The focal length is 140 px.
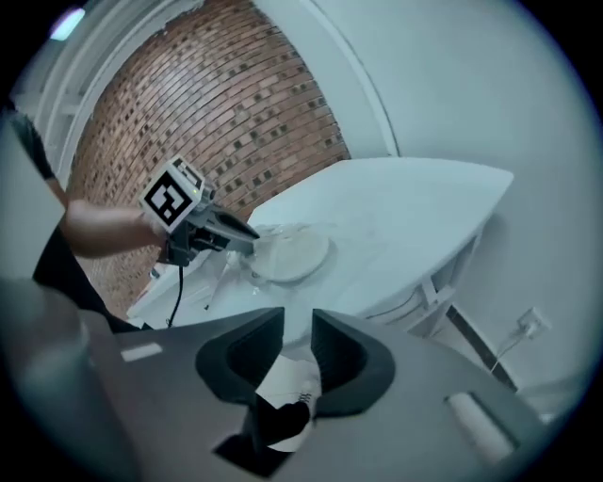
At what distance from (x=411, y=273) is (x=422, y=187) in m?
0.191

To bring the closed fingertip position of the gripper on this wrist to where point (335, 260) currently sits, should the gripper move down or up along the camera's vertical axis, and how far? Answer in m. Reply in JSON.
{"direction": "up", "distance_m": 0.027}

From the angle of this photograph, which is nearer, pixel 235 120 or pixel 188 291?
pixel 188 291

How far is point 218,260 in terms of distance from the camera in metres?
0.580

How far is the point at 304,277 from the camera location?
17.7 cm

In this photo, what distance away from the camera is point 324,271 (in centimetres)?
17.2

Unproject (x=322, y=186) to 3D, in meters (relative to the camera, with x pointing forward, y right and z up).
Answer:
(0.489, 0.077, 0.189)

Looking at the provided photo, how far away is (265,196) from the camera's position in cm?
86.9

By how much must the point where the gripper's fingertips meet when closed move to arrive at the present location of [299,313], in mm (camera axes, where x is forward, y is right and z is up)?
(39, 5, -27)

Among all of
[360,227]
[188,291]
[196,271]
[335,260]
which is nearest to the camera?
[335,260]

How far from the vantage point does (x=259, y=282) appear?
0.212 m

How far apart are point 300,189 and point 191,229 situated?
53.6cm

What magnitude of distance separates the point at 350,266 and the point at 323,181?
1.587 ft

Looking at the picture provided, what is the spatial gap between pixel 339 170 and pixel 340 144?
0.356m

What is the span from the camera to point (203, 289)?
0.550 meters

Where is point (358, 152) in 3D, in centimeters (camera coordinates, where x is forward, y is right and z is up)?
(69.1, 32.0, 49.1)

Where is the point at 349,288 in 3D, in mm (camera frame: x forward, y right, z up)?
(138, 49, -50)

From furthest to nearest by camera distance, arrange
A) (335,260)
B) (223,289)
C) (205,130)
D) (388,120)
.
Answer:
(205,130), (388,120), (223,289), (335,260)

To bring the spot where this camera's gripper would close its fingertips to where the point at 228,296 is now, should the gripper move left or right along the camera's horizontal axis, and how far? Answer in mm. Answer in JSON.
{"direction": "left", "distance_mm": 121}

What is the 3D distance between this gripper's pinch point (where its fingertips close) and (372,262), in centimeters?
9.9

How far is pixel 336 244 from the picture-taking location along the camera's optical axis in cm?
20.2

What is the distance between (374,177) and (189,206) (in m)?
0.405

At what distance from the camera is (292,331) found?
13.4cm

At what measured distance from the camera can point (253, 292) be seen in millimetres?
204

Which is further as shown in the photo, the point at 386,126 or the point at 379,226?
the point at 386,126

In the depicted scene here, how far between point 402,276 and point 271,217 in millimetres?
423

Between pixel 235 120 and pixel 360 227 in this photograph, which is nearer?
pixel 360 227
